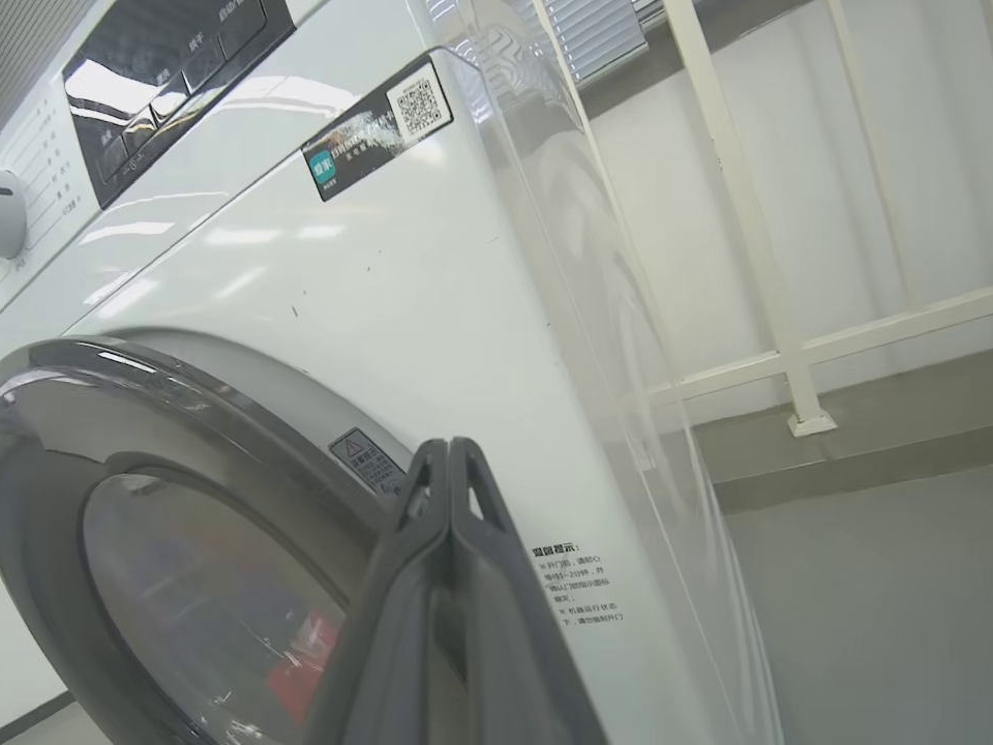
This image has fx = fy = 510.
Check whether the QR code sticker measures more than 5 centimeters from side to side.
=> no
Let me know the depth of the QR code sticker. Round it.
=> 18 centimeters
